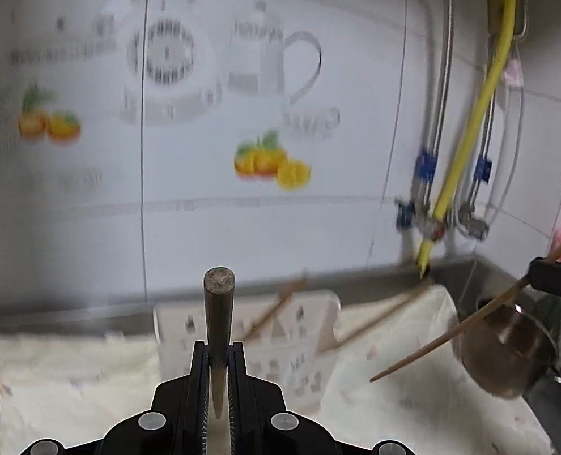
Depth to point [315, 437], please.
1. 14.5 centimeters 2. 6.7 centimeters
2.
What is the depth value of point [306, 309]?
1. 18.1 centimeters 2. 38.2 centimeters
2.
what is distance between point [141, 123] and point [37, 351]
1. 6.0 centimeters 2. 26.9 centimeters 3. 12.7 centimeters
2.
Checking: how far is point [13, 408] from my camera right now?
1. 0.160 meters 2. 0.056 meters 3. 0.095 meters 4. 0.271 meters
4.
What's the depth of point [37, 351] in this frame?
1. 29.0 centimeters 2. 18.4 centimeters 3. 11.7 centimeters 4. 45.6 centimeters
1.
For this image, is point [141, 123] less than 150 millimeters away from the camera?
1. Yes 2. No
2.
